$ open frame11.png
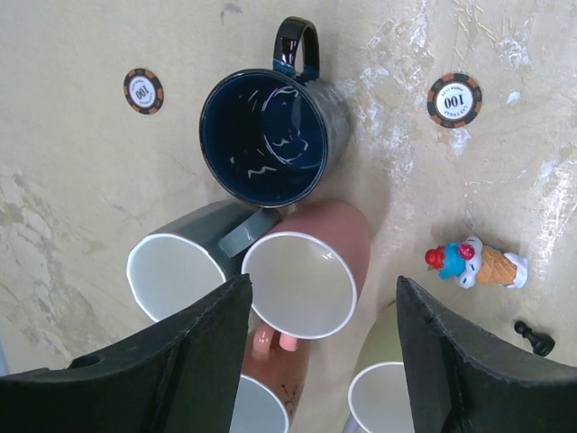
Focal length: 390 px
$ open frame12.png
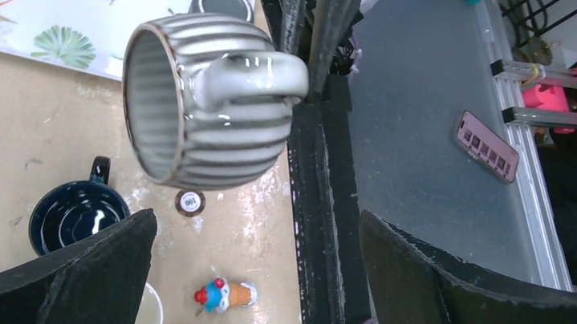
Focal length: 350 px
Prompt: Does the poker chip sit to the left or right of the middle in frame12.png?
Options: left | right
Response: left

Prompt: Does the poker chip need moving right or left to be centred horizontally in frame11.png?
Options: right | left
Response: left

